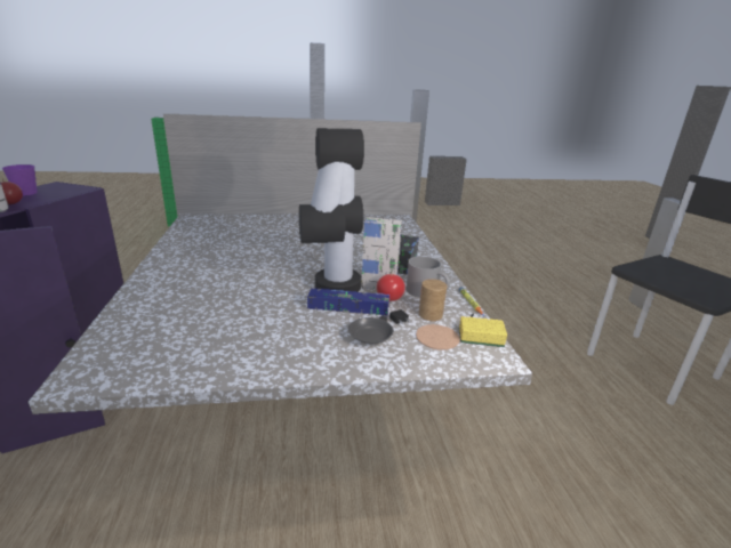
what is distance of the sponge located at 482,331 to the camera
The sponge located at 482,331 has a depth from the camera of 92 centimetres.
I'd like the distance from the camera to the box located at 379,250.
From the viewpoint of this photo, the box located at 379,250 is 110 centimetres away.
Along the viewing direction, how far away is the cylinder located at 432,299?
From the lens, the cylinder located at 432,299 is about 99 centimetres away.
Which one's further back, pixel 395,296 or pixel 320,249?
Between pixel 395,296 and pixel 320,249, the greater distance from the camera belongs to pixel 320,249.
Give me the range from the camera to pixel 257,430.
The photo places pixel 257,430 at a depth of 157 centimetres.
